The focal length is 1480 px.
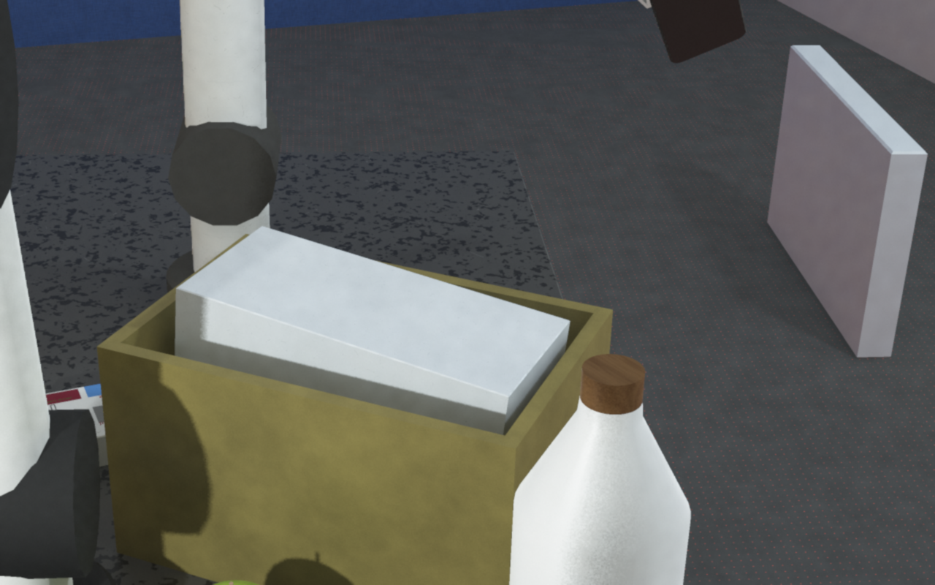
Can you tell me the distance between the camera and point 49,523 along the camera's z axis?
0.878 metres

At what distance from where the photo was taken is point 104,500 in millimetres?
1129

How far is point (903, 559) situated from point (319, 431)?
4.777ft

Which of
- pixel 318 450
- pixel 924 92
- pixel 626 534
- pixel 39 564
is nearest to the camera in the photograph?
pixel 626 534

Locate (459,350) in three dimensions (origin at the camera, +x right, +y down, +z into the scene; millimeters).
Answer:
(-5, 38, 982)

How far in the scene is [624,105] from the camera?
152.99 inches

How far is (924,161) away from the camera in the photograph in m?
2.536

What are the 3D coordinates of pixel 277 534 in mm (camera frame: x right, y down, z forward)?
(-128, 163, 1003)

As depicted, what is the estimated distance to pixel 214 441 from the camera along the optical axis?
990 millimetres

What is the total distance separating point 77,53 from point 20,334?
3.481 metres

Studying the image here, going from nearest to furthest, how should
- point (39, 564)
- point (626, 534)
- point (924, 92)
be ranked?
1. point (626, 534)
2. point (39, 564)
3. point (924, 92)

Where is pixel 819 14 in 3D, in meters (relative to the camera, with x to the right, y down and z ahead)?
(1.093, -0.864, 4.612)

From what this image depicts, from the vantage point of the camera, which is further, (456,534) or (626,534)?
(456,534)

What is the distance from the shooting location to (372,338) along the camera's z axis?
3.224 feet

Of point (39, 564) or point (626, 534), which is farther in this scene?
point (39, 564)

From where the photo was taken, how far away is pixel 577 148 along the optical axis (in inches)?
141.77

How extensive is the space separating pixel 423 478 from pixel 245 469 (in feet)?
0.435

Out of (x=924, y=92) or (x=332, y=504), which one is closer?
(x=332, y=504)

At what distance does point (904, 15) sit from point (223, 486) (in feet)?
11.862

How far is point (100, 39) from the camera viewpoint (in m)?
4.241

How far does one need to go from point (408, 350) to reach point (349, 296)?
0.255 ft

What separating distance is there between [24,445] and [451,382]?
10.44 inches

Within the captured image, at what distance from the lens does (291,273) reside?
3.442ft
